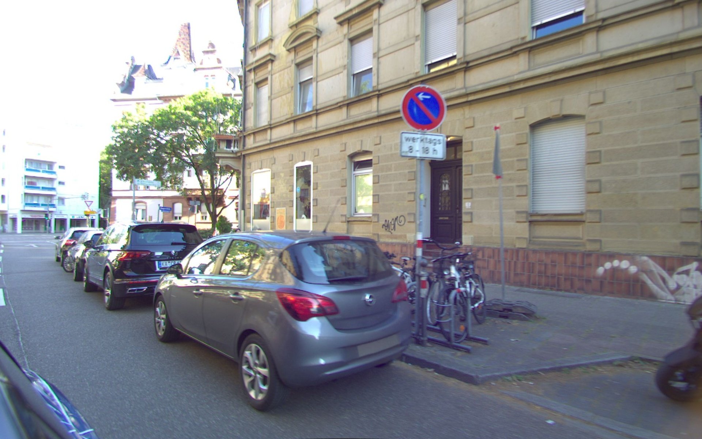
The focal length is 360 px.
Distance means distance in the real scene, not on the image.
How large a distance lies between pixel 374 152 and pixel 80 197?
7519 centimetres

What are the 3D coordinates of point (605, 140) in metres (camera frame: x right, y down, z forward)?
(5.19, -1.50, 7.28)

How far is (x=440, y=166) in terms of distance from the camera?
10.9 m

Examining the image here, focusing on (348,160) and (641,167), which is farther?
(348,160)

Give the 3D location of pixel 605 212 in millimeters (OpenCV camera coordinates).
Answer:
(5193, -123, 7280)

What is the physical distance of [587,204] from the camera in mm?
7699

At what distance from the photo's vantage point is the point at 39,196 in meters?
61.1

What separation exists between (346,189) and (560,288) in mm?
6827

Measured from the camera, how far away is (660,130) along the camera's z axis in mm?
6719

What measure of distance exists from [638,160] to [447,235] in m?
4.87

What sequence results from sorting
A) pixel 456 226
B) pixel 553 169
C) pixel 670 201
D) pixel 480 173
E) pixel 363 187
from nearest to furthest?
pixel 670 201 → pixel 553 169 → pixel 480 173 → pixel 456 226 → pixel 363 187

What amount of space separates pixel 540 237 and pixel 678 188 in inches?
96.9

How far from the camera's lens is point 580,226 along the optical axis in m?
7.66

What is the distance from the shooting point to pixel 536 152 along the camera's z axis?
27.5 feet

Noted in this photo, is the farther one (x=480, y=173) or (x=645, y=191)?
(x=480, y=173)

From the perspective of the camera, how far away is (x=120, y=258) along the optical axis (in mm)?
6401

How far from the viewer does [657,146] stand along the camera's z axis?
674cm

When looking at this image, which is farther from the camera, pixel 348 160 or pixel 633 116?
pixel 348 160

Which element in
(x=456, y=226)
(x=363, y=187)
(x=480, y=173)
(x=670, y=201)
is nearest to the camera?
(x=670, y=201)

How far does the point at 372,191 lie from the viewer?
11.8 metres

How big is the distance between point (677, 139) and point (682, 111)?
47cm

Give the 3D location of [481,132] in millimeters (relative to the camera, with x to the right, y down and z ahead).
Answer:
(3290, -2029, 8842)

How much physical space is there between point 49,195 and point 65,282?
6747cm
